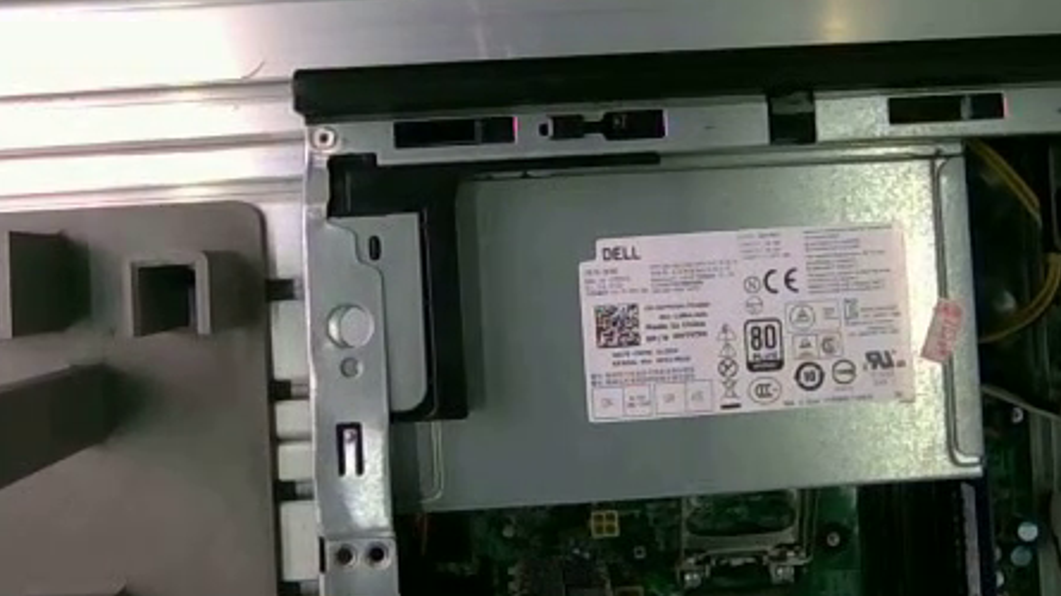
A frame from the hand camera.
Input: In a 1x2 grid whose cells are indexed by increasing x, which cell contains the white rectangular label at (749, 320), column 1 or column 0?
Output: column 1
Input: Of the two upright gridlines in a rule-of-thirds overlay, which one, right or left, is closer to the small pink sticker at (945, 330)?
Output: right
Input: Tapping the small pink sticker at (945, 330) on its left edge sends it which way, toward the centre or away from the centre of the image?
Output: away from the centre
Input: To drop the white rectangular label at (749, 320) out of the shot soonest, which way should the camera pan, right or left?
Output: left
